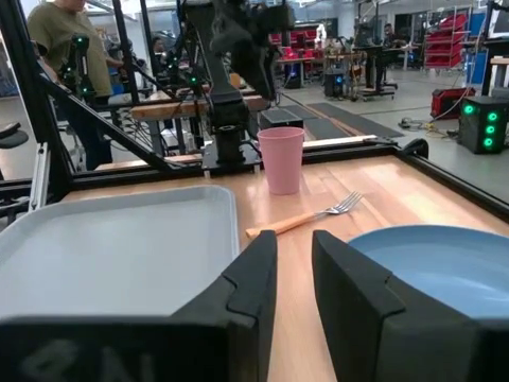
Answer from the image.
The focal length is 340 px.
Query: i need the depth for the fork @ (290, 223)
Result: About 48.6 cm from the camera.
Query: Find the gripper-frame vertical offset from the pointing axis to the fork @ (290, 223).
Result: In gripper coordinates, the vertical correction needed to align with the fork @ (290, 223) is 15.6 cm down.
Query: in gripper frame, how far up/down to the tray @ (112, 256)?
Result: The gripper's vertical error to the tray @ (112, 256), expressed in its own frame, is 18.5 cm down.
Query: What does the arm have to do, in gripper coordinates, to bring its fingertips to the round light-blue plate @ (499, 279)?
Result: Move 21.9 cm right, 14.1 cm down and 18.5 cm forward.
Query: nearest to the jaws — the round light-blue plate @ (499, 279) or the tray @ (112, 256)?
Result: The round light-blue plate is the closer one.
